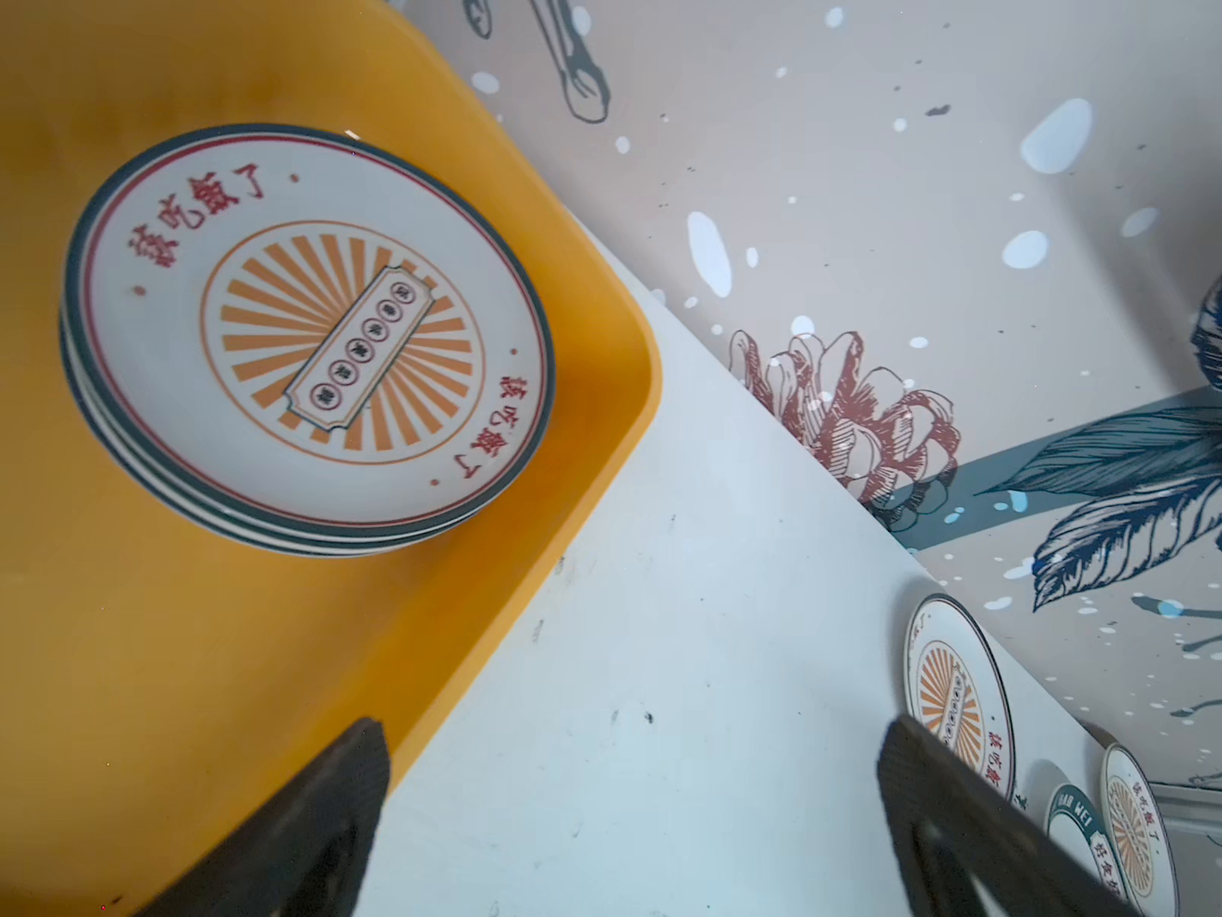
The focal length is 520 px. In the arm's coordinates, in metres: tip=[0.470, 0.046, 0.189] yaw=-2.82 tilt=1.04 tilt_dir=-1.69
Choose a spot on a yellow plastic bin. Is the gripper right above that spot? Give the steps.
Yellow plastic bin: pixel (20, 635)
Going straight down, the gripper lands at: (445, 725)
Error right in the picture ~ -0.118 m
Error up in the picture ~ 0.026 m
Picture right, in the arm's axes = (cos(yaw), sin(yaw)) = (cos(-2.82), sin(-2.82)) = (-0.949, -0.316)
Picture up, in the arm's axes = (-sin(yaw), cos(yaw)) = (0.316, -0.949)
Move = error right * picture right + error up * picture up = -0.118 * (-0.949, -0.316) + 0.026 * (0.316, -0.949) = (0.120, 0.013) m
Goal = tip + move = (0.470, 0.046) + (0.120, 0.013) = (0.590, 0.059) m
Distance to move = sqrt(0.120**2 + 0.013**2) = 0.121 m
Lined up (within 0.02 m)? 0.121 >= 0.02, so no
